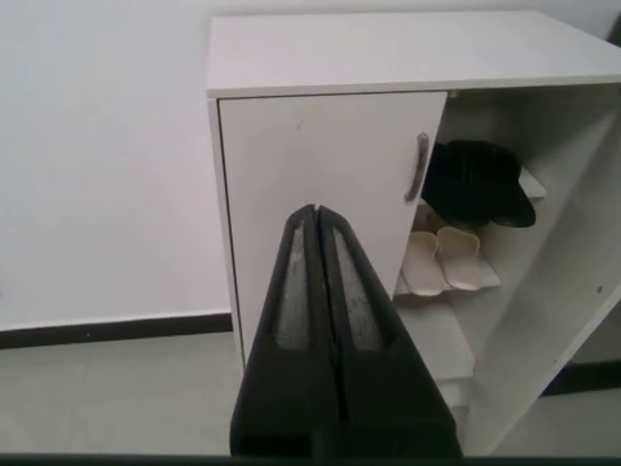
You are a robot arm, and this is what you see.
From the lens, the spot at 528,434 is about 36.2 inches away.
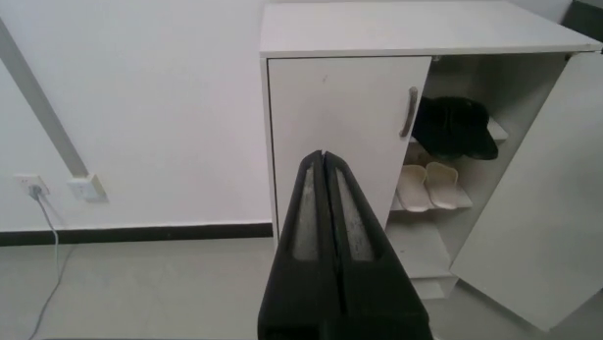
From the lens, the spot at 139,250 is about 40.2 inches away.
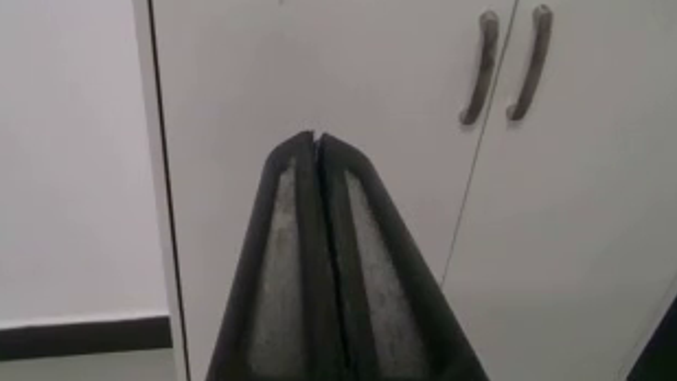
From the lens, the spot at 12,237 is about 33.1 inches away.
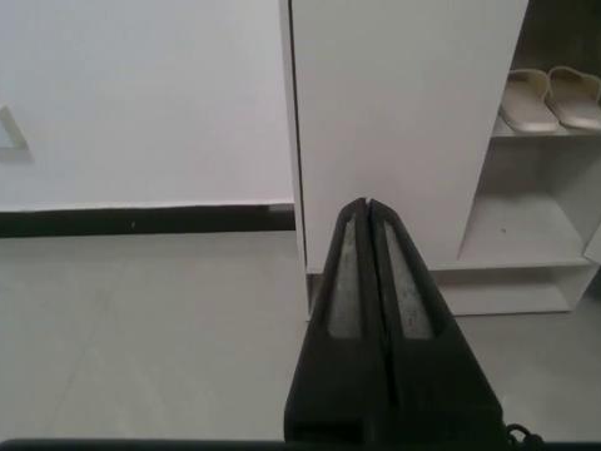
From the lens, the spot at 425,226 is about 22.1 inches away.
